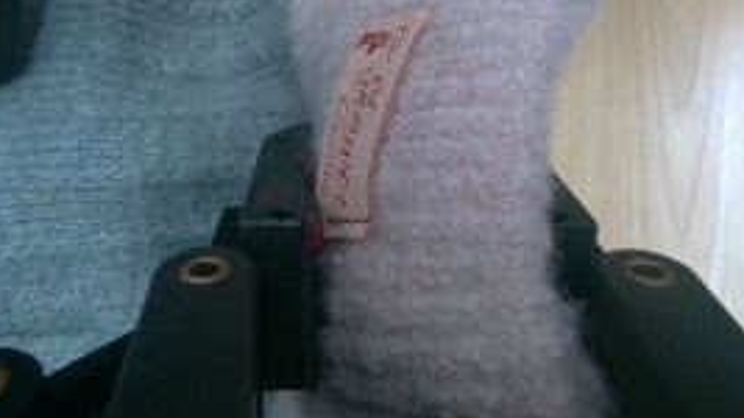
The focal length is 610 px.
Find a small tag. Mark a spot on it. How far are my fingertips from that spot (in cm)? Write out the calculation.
Where the fingertips would meet: pixel (385, 196), depth ≈ 11.4 cm
Small tag: pixel (374, 121), depth ≈ 8.2 cm
Forward = object depth − fingertip depth = 8.2 − 11.4 = -3.2 cm
Right of the fingertips ≈ -0.4 cm
Down from the fingertips ≈ -1.2 cm
Straight-line distance = √(forward² + right² + down²) = √((-3.2)² + (-0.4)² + (-1.2)²) = 3.4 cm
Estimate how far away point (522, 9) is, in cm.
8.3
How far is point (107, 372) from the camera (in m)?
0.07
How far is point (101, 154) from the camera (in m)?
0.13
